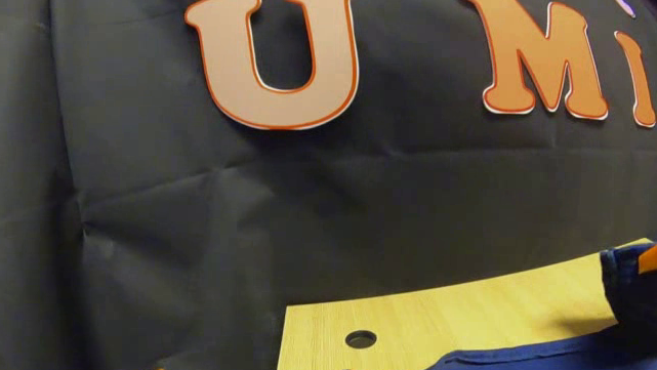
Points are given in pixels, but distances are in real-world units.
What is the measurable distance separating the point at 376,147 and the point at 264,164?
20.1 cm

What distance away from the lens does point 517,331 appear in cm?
47.5

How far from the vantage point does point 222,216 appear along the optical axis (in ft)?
1.908

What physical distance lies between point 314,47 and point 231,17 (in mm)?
164

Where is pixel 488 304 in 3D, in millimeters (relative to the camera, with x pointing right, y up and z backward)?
(343, -253, -576)

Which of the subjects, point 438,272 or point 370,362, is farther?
point 438,272

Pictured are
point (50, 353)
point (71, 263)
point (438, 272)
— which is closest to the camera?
point (50, 353)

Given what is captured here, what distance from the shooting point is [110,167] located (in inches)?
20.09

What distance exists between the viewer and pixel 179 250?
0.566 metres

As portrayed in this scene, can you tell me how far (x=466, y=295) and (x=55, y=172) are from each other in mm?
860

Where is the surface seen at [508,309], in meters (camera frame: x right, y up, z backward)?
(0.382, -0.254, -0.550)

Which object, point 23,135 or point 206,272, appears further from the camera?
point 206,272

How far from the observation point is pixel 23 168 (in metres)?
0.359

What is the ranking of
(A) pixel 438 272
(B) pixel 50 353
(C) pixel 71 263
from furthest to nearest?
(A) pixel 438 272 > (C) pixel 71 263 > (B) pixel 50 353

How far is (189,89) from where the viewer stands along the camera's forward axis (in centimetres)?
53.9

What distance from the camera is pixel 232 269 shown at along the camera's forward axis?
59.5 centimetres

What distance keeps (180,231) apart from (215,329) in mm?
257

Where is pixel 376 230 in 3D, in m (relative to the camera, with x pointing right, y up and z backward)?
(0.093, -0.094, -0.613)

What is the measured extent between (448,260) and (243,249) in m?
0.424

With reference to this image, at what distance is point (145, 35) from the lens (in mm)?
495

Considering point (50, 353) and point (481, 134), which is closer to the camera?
point (50, 353)

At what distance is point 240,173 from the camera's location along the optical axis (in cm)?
57.7

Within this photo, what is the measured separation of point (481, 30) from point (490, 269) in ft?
1.834
